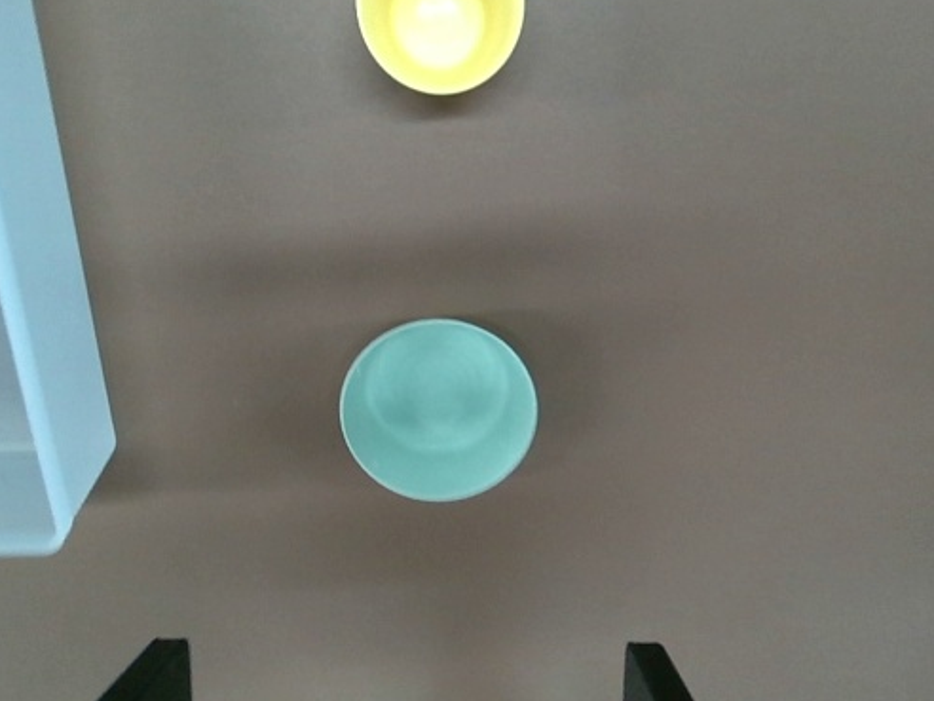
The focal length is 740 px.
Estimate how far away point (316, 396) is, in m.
0.50
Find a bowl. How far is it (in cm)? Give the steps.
Location: (435, 413)
Opposite edges: (340, 411), (538, 411)
Apparent size = 538 - 340 = 198 px
Real size ~ 12.7 cm
Distance = focal length * real size / apparent size = 740 * 12.7 / 198 = 47.5 cm
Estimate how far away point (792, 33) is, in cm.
42.2
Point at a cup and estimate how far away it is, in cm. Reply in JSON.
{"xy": [439, 0], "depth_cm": 40.7}
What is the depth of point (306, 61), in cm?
41.7
